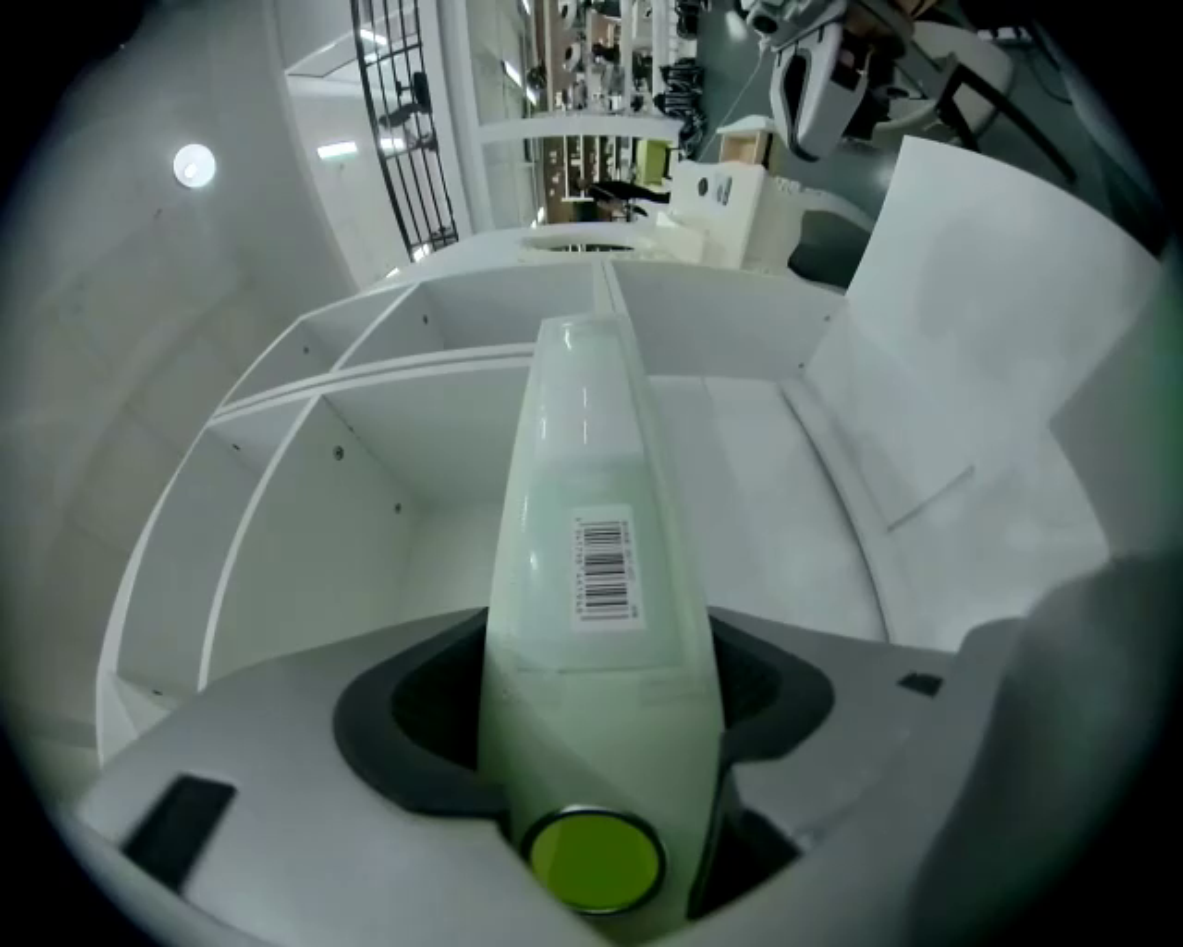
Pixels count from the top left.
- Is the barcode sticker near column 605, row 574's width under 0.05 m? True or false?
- True
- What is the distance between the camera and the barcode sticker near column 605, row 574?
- 0.091 m
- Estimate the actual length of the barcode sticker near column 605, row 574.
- 0.043 m
